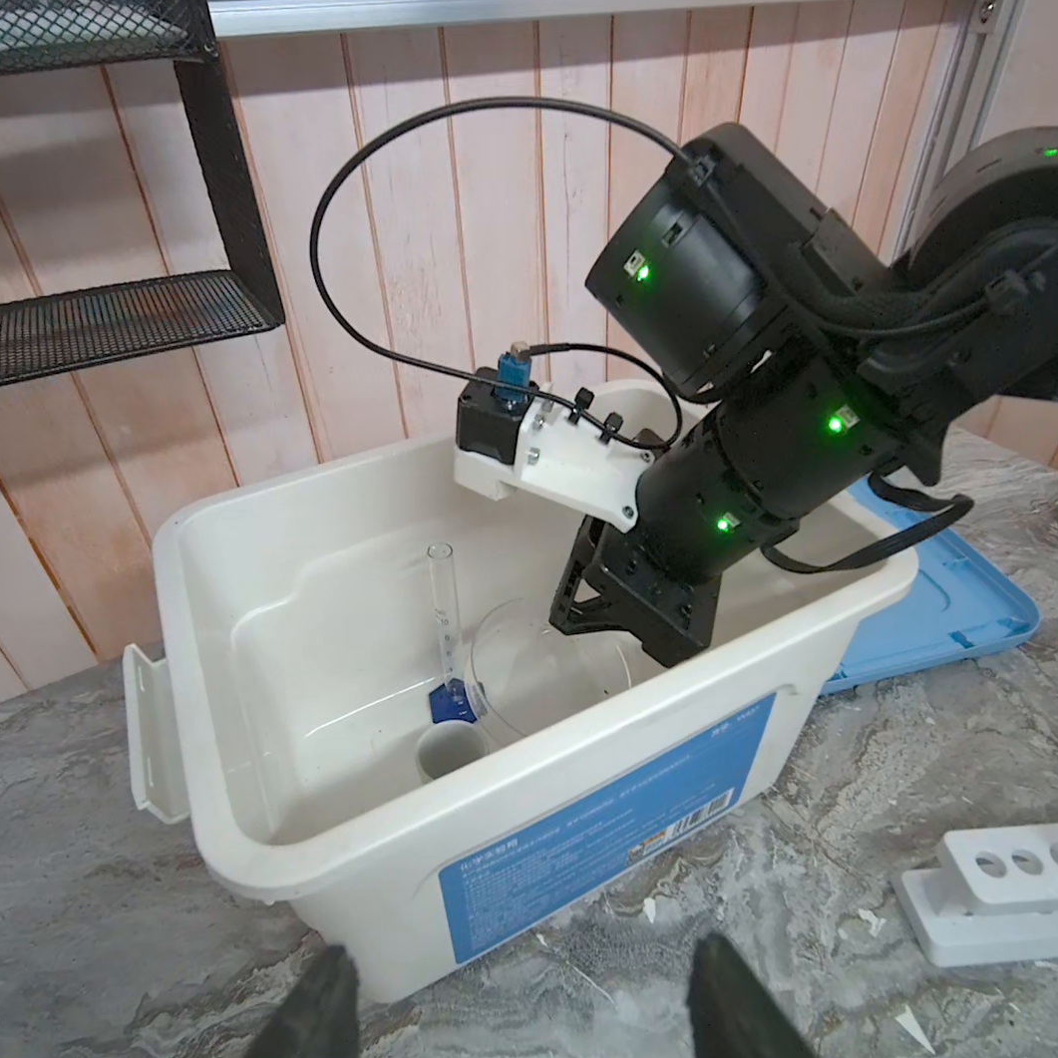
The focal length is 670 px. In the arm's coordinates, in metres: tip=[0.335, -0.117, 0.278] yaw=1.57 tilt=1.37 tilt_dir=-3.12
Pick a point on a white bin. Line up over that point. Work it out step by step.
White bin: at (291, 675)
Where the gripper would land: below the picture
Offset right in the picture ~ -0.158 m
Offset up in the picture ~ 0.268 m
Picture right, in the arm's axes = (cos(yaw), sin(yaw)) = (cos(1.57), sin(1.57)) = (0.001, 1.000)
Picture up, in the arm's axes = (-sin(yaw), cos(yaw)) = (-1.000, 0.001)
Move = offset right * picture right + offset up * picture up = -0.158 * (0.001, 1.000) + 0.268 * (-1.000, 0.001) = (-0.268, -0.158) m
New position = tip + move = (0.335, -0.117) + (-0.268, -0.158) = (0.067, -0.275) m
Distance to move = sqrt((-0.268)**2 + (-0.158)**2) = 0.311 m
Already lined up (within 0.02 m)? 0.311 >= 0.02, so no
